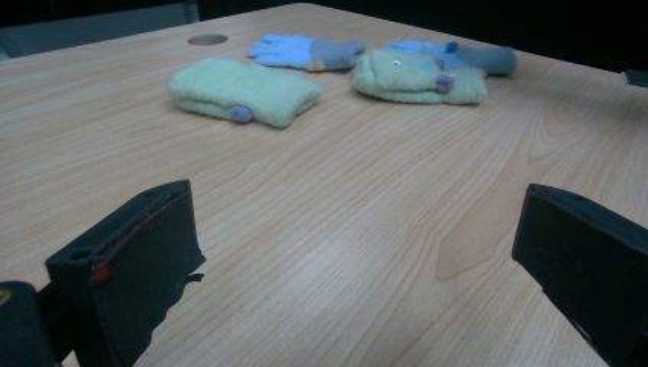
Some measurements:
more distant: the surface at <193, 321> or the surface at <257, 57>: surface at <257, 57>
viewer distance to the surface at <491, 172> (cm): 21.3
distance between the surface at <491, 172> and the surface at <17, 142> (cm): 32.2
the surface at <17, 142> camera distance (cm): 22.9
